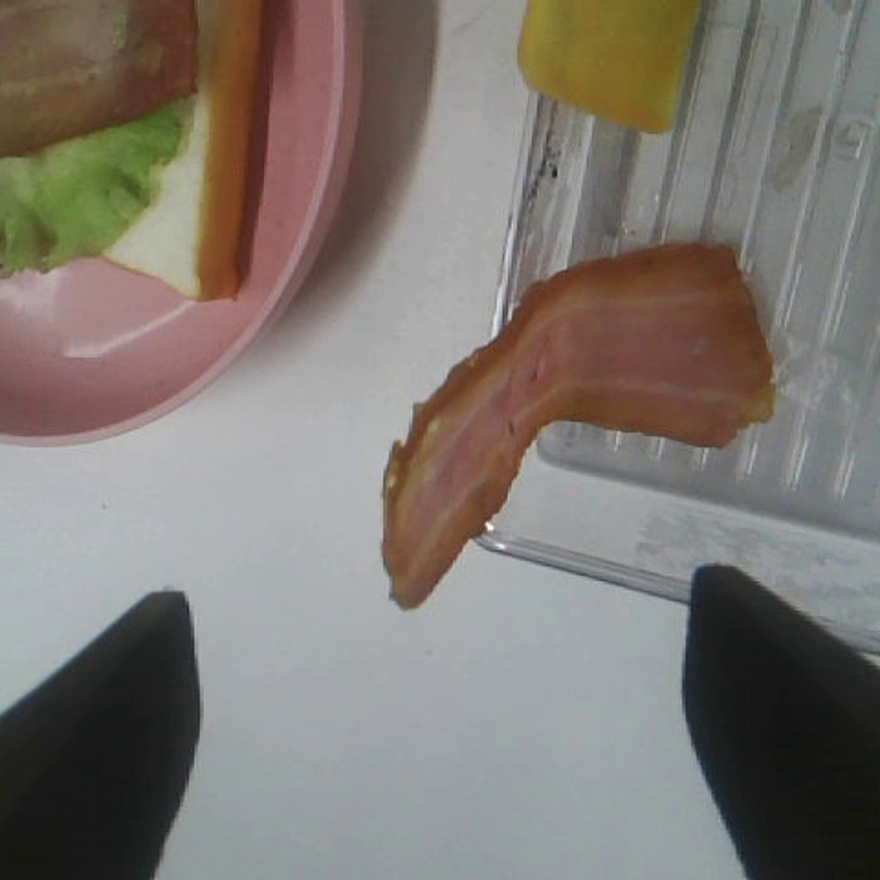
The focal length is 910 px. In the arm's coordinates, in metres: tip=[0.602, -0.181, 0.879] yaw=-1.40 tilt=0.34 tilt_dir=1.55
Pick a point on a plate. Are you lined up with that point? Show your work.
Plate: pixel (79, 352)
Spot straight below the gripper: (566, 406)
Gap right in the image ≈ -0.151 m
Gap up in the image ≈ -0.004 m
Image right, in the arm's axes = (cos(yaw), sin(yaw)) = (cos(-1.40), sin(-1.40)) = (0.170, -0.985)
Image up, in the arm's axes = (-sin(yaw), cos(yaw)) = (0.985, 0.170)
Move = gap right * image right + gap up * image up = -0.151 * (0.170, -0.985) + (-0.004) * (0.985, 0.170) = (-0.030, 0.148) m
Goal = tip + move = (0.602, -0.181) + (-0.030, 0.148) = (0.572, -0.033) m
Distance to move = sqrt((-0.030)^2 + 0.148^2) = 0.151 m
Lined up (within 0.02 m)? 0.151 >= 0.02, so no
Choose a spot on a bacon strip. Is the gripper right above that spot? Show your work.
Bacon strip: pixel (646, 343)
Spot straight below the gripper: (566, 406)
Gap right in the image ≈ 0.017 m
Gap up in the image ≈ 0.014 m
Image right, in the arm's axes = (cos(yaw), sin(yaw)) = (cos(-1.40), sin(-1.40)) = (0.170, -0.985)
Image up, in the arm's axes = (-sin(yaw), cos(yaw)) = (0.985, 0.170)
Move = gap right * image right + gap up * image up = 0.017 * (0.170, -0.985) + 0.014 * (0.985, 0.170) = (0.017, -0.014) m
Goal = tip + move = (0.602, -0.181) + (0.017, -0.014) = (0.619, -0.195) m
Distance to move = sqrt(0.017^2 + (-0.014)^2) = 0.022 m
Lined up (within 0.02 m)? 0.022 >= 0.02, so no
